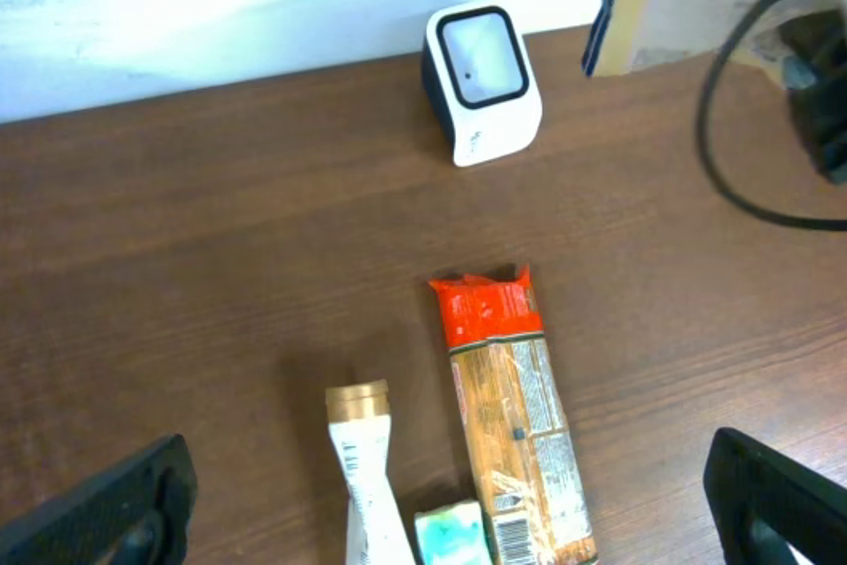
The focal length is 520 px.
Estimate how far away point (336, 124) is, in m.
0.513
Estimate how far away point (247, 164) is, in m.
0.487
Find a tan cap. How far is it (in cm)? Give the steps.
Pixel: (358, 402)
Endpoints: (328, 405), (385, 397)
Apparent size = √((385 - 328)² + (405 - 397)²) = 58 px
Actual size ≈ 4.3 cm
Depth = focal length × actual size / apparent size = 520 × 4.3 / 58 = 38.6 cm
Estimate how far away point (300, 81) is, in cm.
52.0
